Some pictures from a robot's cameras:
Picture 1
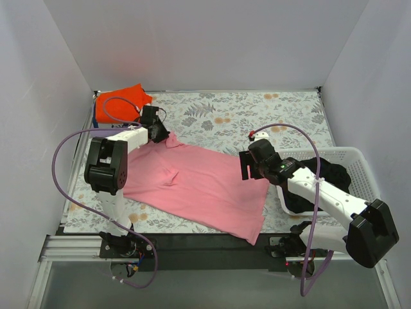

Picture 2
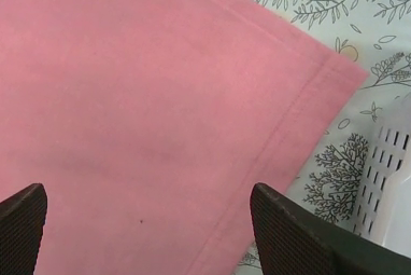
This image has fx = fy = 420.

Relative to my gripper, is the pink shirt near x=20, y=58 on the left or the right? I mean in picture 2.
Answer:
left
